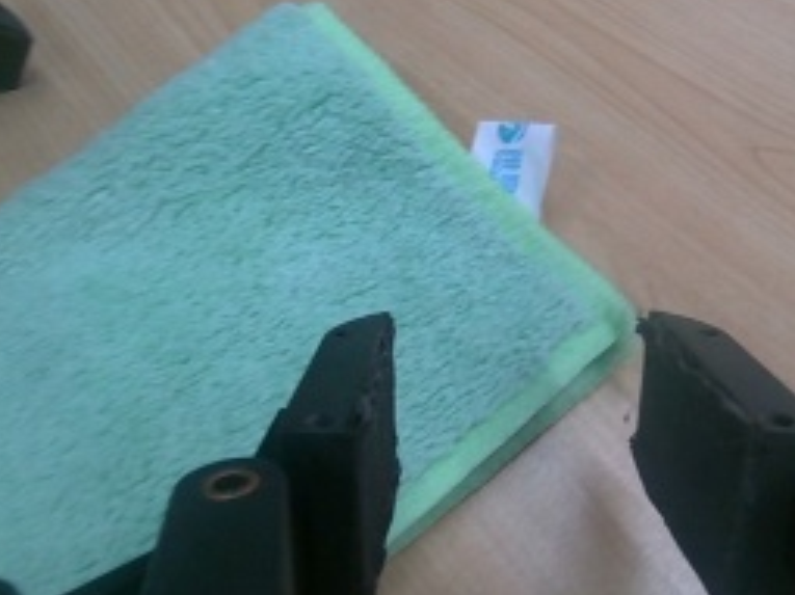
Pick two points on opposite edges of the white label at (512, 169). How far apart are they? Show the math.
Physical span ≈ 1.6 cm
Opposite edges: (487, 169), (550, 169)
Span in pixels = 550 − 487 = 63 px
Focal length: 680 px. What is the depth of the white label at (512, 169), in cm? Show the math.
Distance = focal length × physical span ÷ span in pixels = 680 × 1.6 ÷ 63 = 17.3 cm
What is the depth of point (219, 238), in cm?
15.7
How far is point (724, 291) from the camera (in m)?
0.154
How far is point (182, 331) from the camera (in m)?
0.149
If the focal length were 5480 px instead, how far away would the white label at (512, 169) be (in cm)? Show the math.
Distance = focal length × physical span ÷ span in pixels = 5480 × 1.6 ÷ 63 = 139.2 cm
